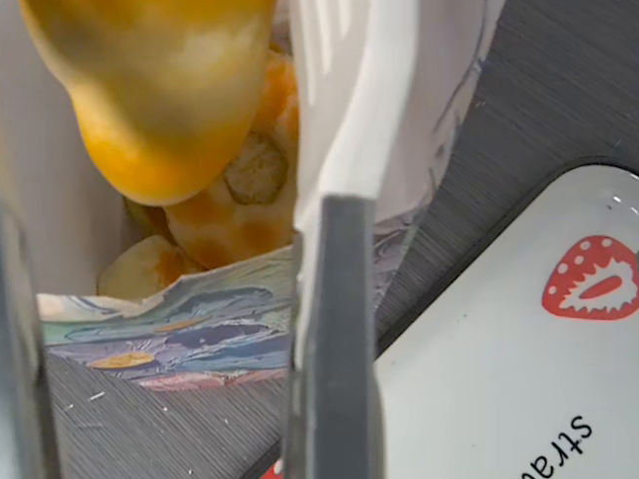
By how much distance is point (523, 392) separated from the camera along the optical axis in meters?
0.402

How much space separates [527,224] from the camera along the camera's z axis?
16.69 inches

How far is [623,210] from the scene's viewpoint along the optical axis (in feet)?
1.411

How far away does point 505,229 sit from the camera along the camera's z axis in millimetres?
421

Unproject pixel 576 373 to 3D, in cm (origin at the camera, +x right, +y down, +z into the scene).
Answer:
(13.8, 6.9, 40.7)

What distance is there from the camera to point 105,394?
38.8 cm

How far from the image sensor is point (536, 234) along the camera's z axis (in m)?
0.423

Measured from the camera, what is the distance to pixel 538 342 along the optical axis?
0.409 m

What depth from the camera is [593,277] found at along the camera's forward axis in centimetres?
42.0

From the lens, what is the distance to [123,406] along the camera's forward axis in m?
0.387

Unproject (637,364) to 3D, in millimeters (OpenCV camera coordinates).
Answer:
(171, 64, 411)

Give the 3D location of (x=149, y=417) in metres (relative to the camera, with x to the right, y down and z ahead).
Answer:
(-0.103, 0.099, 0.387)
